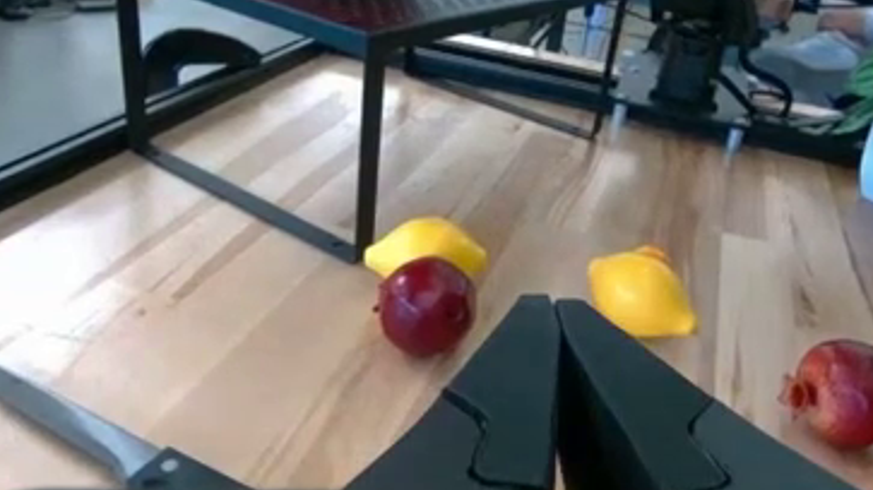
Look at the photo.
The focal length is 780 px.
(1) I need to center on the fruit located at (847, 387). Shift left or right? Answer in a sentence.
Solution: Relative to the end effector, the fruit located at (847, 387) falls on the right.
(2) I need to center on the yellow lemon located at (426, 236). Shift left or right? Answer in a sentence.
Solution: Relative to the end effector, the yellow lemon located at (426, 236) falls on the left.
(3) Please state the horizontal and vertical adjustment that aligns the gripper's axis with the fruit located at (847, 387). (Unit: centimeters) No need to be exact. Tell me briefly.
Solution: Shift 16 cm right and 14 cm down.
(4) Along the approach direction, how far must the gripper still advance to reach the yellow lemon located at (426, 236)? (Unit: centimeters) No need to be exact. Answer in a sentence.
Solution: Along where the gripper points, the separation between its tips and the yellow lemon located at (426, 236) is 30 cm.
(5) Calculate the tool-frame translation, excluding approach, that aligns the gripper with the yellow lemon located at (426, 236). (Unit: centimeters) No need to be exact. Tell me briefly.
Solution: Shift 4 cm left and 10 cm down.
